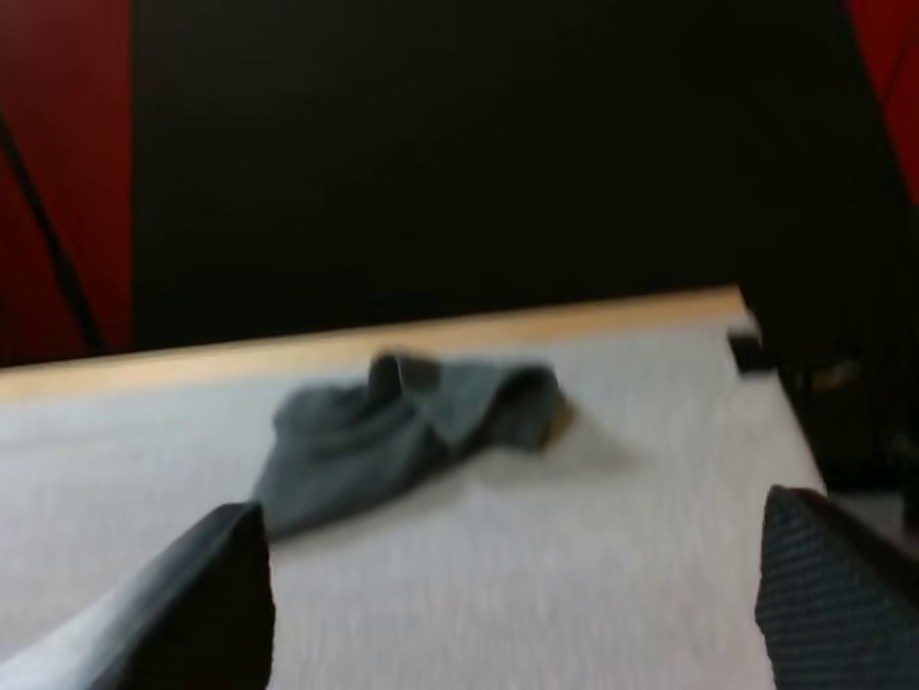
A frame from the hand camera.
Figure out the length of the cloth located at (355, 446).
about 24.8 centimeters
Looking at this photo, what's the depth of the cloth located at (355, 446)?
about 68.1 centimeters
